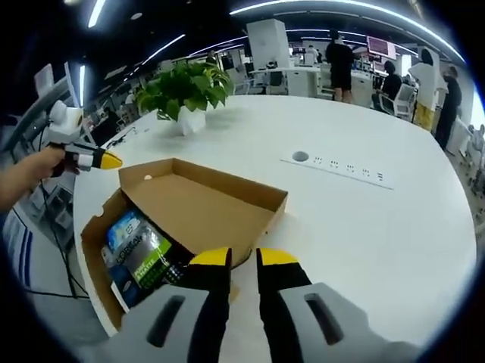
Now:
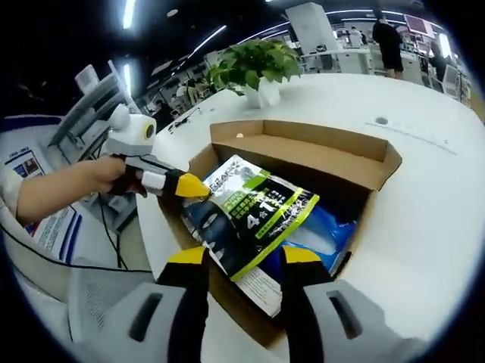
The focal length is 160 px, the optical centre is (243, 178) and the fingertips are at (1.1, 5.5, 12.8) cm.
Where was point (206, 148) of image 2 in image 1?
[115, 194]
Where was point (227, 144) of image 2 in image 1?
[130, 194]
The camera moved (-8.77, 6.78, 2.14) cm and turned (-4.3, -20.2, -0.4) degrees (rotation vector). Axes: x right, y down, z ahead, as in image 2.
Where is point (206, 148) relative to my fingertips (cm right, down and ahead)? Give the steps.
Match in image 1: (115, 194)
Lens distortion: too large to triangulate
Estimated depth ~ 30.8 cm
Right of the camera ~ -7.3 cm
Down from the camera ~ -6.0 cm
From the fingertips = (right, down, depth) - fingertips = (-7.3, -6.0, 30.8) - (1.1, 5.5, 12.8) = (-8.4, -11.5, 18.0) cm
If I closed now, would that point be between the fingertips? no
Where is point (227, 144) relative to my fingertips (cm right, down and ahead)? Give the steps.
Match in image 1: (130, 194)
Lens distortion: too large to triangulate
Estimated depth ~ 28.3 cm
Right of the camera ~ -2.8 cm
Down from the camera ~ -6.3 cm
From the fingertips = (right, down, depth) - fingertips = (-2.8, -6.3, 28.3) - (1.1, 5.5, 12.8) = (-3.9, -11.8, 15.5) cm
If I closed now, would that point be between the fingertips? no
